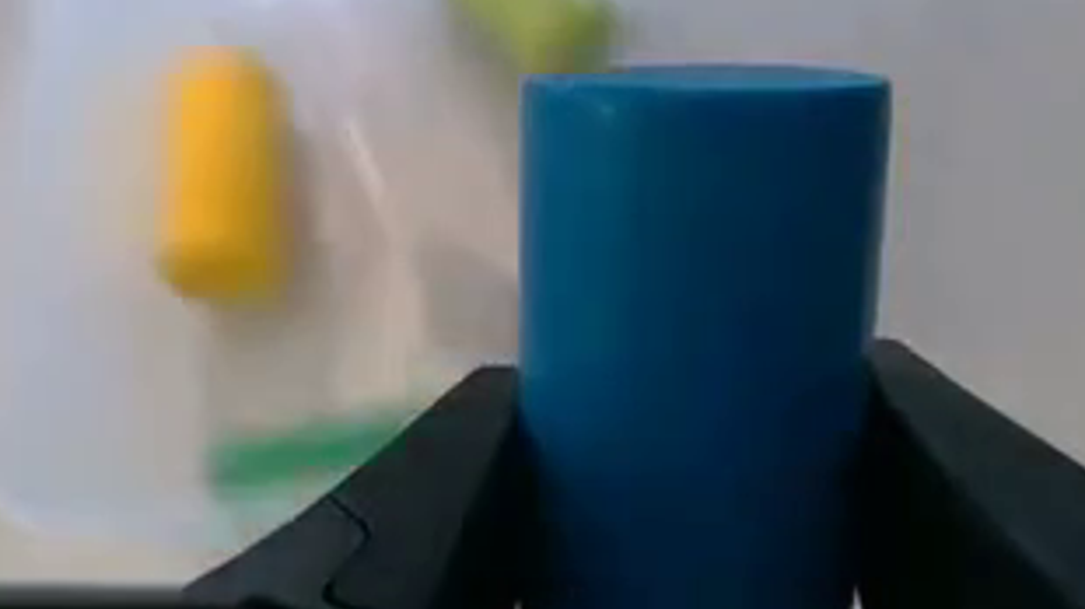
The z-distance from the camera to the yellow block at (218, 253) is 27 cm.
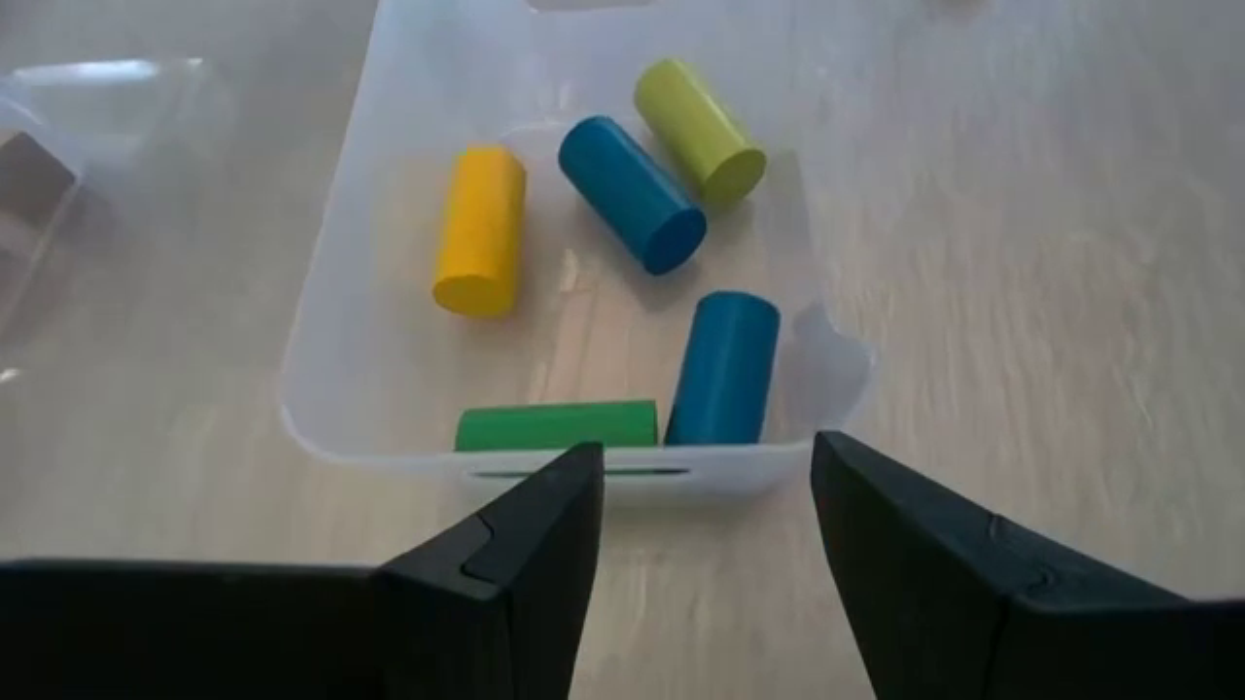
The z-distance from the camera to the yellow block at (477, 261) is 22 cm.
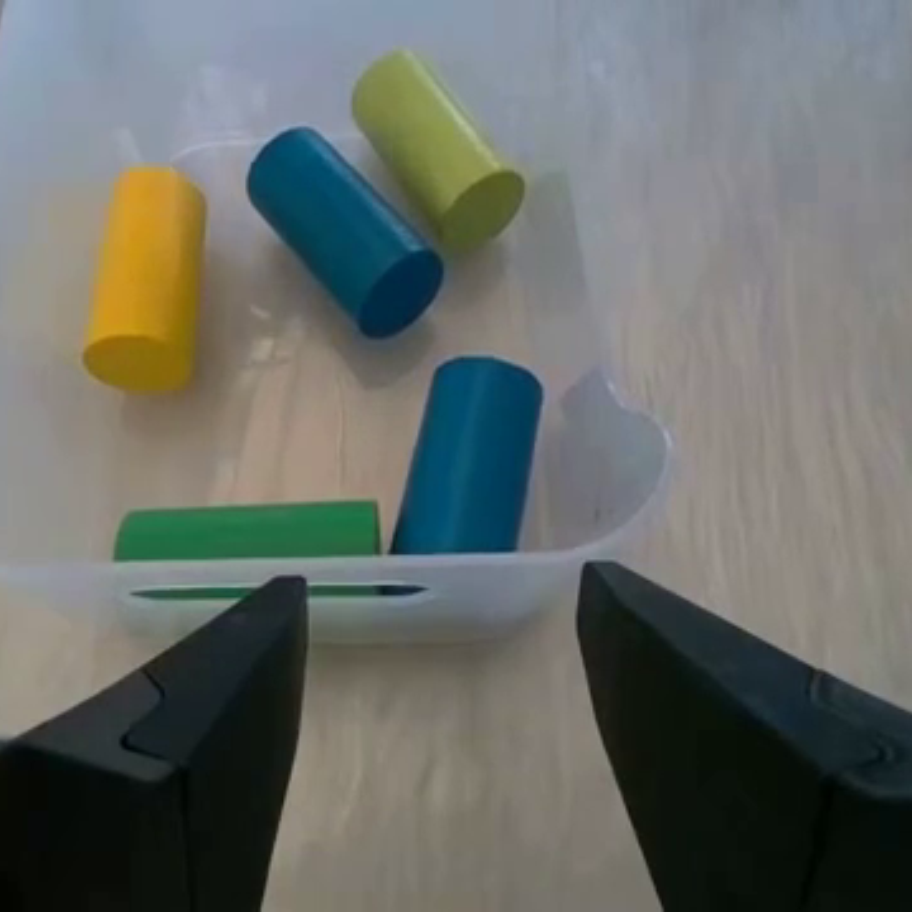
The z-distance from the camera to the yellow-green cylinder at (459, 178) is 23 cm.
